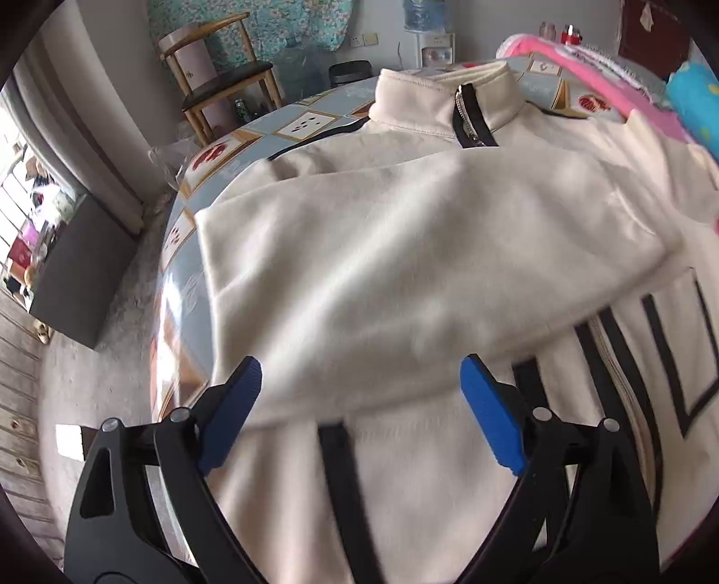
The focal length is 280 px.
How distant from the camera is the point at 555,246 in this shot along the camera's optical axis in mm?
144

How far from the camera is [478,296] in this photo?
136mm

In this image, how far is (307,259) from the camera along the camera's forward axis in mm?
167

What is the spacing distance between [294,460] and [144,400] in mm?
898

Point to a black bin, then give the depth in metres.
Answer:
(351, 72), 1.127 metres

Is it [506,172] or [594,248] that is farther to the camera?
[506,172]

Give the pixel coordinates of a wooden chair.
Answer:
[216,77]

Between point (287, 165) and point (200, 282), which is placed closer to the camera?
point (200, 282)

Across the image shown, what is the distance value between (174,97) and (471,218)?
1762 millimetres

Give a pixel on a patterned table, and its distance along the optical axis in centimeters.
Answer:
(216, 157), 29.8 centimeters

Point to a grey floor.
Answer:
(104, 351)

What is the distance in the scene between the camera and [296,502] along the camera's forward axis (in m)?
0.108

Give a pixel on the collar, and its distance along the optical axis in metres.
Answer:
(450, 103), 0.218 metres

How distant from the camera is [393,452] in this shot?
118 millimetres

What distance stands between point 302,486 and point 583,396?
0.159 meters

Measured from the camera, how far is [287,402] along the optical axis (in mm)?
124

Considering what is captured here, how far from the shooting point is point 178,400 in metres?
0.151

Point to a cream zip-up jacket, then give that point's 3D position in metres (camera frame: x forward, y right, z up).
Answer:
(405, 252), at (0.151, 0.025, 0.019)

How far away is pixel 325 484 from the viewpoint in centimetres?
11.3

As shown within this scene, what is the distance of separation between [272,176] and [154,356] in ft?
0.617

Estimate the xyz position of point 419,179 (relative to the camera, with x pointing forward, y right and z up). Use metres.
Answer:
(0.195, 0.045, 0.082)

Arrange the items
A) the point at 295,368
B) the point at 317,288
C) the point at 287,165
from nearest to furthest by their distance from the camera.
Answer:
the point at 295,368 → the point at 317,288 → the point at 287,165

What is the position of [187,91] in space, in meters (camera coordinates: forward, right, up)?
(0.889, -0.841, 0.947)
